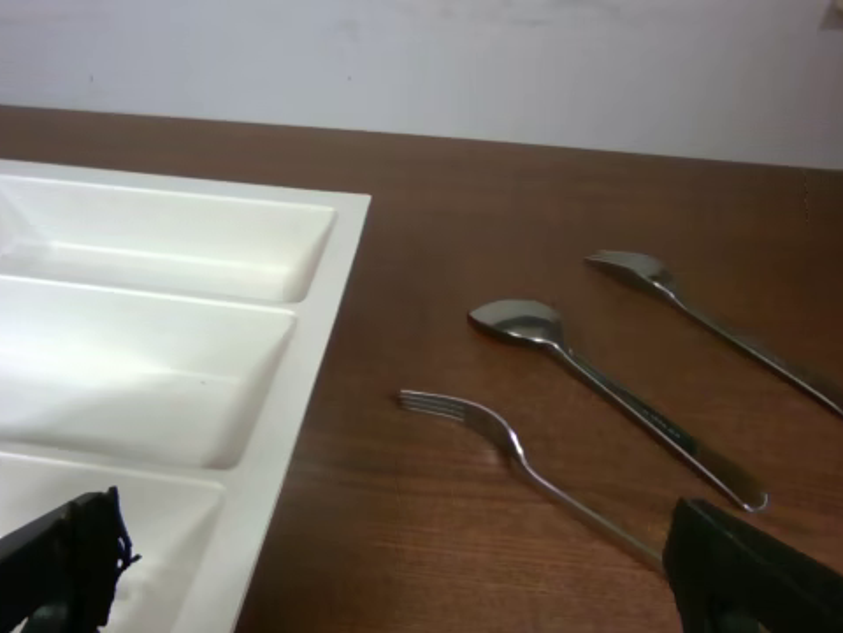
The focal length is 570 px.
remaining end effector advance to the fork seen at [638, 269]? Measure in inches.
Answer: 12.1
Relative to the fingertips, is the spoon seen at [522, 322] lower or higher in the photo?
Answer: higher
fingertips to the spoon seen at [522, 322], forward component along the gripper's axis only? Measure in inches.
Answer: 9.7
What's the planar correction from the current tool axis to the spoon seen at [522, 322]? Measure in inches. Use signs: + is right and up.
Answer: +3.1, -3.1
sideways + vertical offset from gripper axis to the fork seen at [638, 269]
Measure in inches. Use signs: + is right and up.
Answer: +6.8, -2.6
